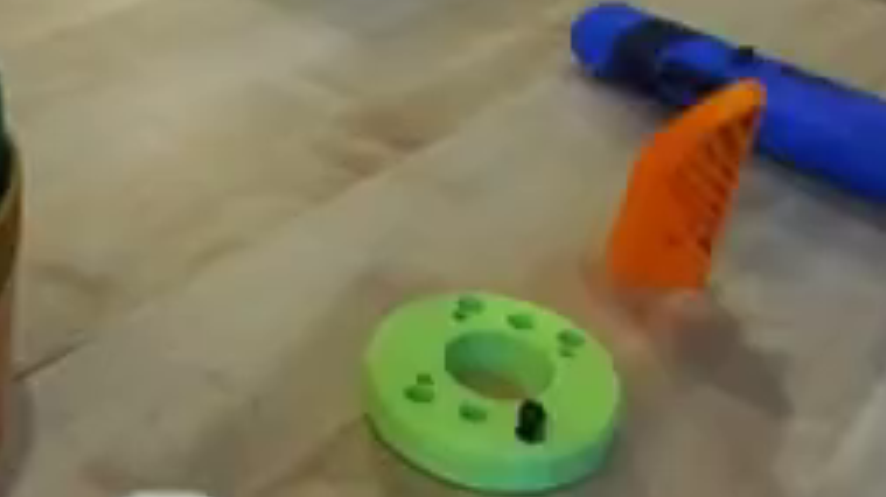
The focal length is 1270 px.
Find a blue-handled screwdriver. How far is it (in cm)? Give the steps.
Pixel: (835, 134)
Endpoints: (765, 153), (798, 72)
Apparent size = √((798 - 765)² + (153 - 72)²) = 87 px
Real size ≈ 4.1 cm
Distance = focal length × real size / apparent size = 1270 × 4.1 / 87 = 59.9 cm
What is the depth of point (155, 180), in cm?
52.3
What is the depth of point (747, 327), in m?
0.515
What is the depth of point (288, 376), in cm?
43.8
